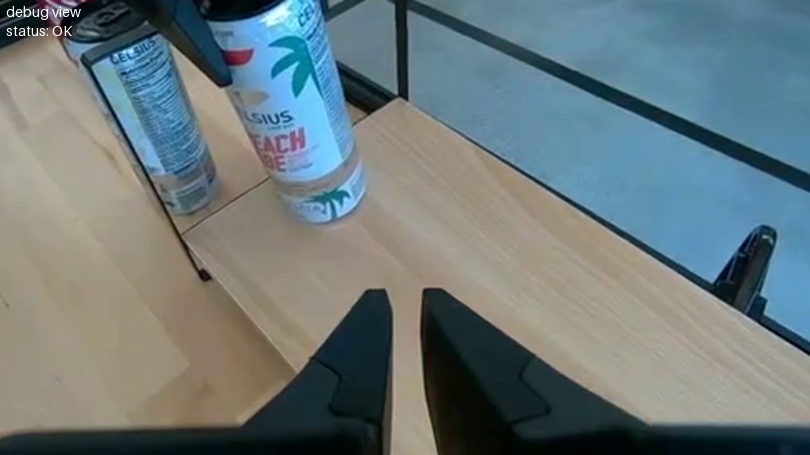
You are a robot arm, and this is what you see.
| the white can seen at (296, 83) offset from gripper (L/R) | left 4 cm |
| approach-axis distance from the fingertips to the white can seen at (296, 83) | 16 cm |
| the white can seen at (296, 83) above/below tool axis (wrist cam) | up 3 cm |
